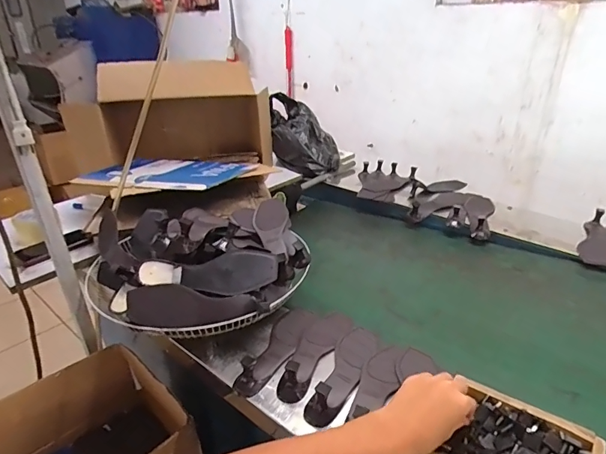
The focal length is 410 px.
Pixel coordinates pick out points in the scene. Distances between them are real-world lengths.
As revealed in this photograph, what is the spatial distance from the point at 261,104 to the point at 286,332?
0.811 m

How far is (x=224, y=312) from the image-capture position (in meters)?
0.678

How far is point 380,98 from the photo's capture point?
7.102ft

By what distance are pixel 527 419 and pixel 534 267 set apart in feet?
1.766

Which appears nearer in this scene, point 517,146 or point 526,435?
point 526,435

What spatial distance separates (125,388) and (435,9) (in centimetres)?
198.2

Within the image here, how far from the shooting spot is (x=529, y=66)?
170.5 centimetres

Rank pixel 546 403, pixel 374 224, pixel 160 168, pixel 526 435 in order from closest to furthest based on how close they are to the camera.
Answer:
pixel 526 435, pixel 546 403, pixel 160 168, pixel 374 224

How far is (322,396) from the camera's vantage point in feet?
1.911

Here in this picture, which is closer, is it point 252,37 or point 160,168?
point 160,168

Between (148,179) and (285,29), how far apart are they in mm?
1759

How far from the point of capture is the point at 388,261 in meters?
1.041

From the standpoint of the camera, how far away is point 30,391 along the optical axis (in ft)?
2.711

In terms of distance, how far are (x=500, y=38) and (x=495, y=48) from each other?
4.5cm

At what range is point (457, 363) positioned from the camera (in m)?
0.684

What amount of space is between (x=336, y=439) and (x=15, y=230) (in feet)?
3.025

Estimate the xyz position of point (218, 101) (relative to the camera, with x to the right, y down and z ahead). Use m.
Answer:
(-0.270, -0.401, 1.312)

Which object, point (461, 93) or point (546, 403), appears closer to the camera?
point (546, 403)

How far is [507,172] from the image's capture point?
1.856 metres

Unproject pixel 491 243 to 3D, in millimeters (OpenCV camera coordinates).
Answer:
(490, 42, 1060)

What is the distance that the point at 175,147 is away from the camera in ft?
4.657

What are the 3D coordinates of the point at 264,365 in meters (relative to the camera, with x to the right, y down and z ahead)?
(-0.063, 0.227, 0.672)

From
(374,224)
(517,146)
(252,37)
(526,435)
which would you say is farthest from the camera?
(252,37)
